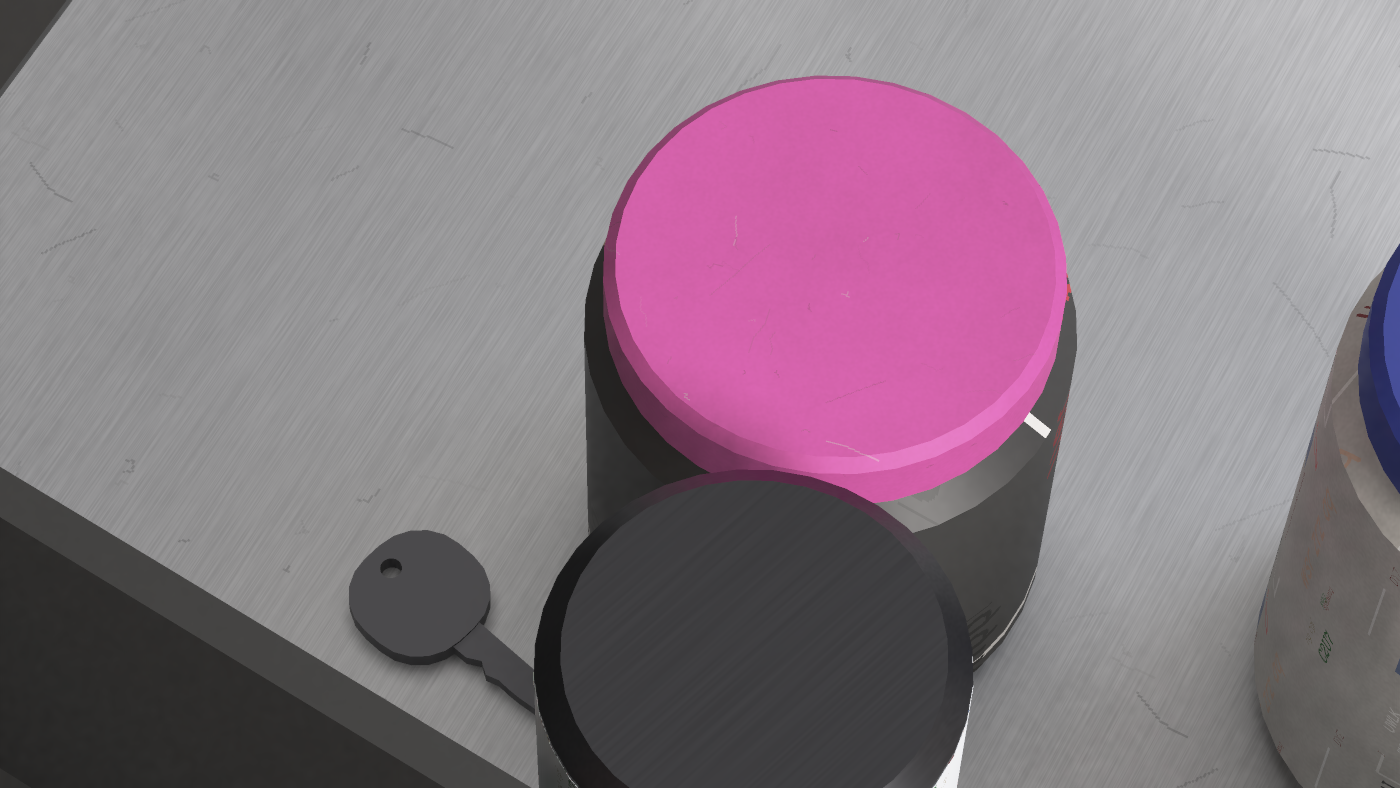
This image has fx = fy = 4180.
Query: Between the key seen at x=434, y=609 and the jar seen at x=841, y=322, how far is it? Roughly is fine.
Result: Estimated: 5 in.
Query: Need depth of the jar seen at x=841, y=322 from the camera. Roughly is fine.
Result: Somewhere near 27 in.
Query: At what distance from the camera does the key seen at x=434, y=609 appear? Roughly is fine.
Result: 30 in or so.
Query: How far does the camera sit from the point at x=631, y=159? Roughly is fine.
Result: It's 32 in away.
